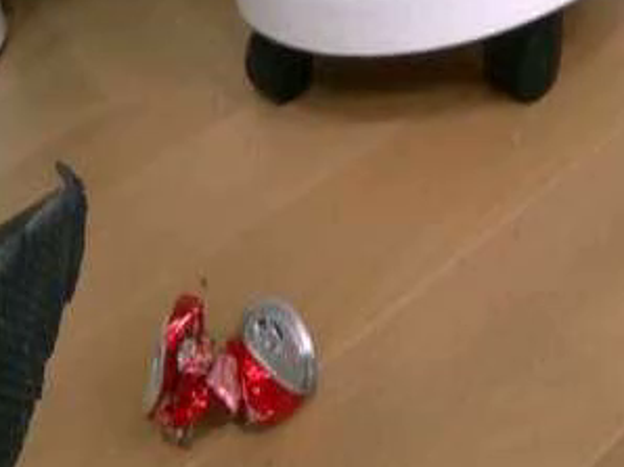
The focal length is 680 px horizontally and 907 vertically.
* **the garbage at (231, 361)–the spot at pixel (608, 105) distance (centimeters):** 35
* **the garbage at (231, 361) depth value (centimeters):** 40
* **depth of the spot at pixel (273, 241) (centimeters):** 53
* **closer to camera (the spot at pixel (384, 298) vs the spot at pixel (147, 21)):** spot at pixel (384, 298)
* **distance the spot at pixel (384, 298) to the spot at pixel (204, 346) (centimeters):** 14
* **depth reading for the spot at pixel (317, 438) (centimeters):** 40
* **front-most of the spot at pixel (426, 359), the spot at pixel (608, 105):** spot at pixel (426, 359)
